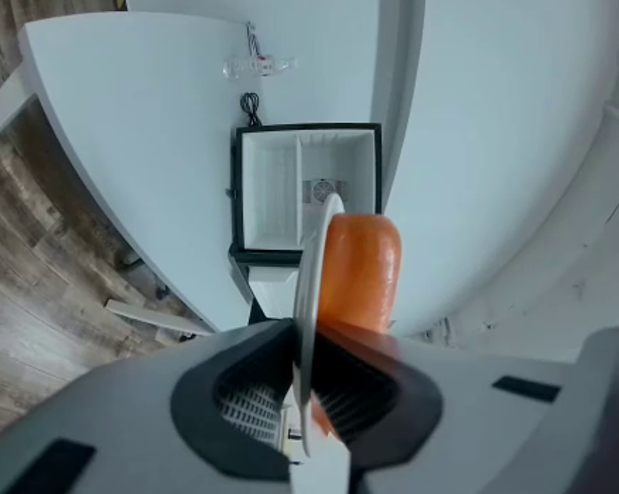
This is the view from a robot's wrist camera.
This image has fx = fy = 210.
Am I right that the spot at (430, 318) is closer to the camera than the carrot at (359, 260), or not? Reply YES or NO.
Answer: NO
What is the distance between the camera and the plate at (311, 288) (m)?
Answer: 0.102 meters
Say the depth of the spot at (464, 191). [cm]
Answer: 116.4 centimeters
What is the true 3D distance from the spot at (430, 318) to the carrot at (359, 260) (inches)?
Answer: 135.0 inches
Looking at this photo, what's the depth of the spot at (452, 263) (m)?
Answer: 1.811 meters
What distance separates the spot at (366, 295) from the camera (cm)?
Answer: 11.5 centimeters
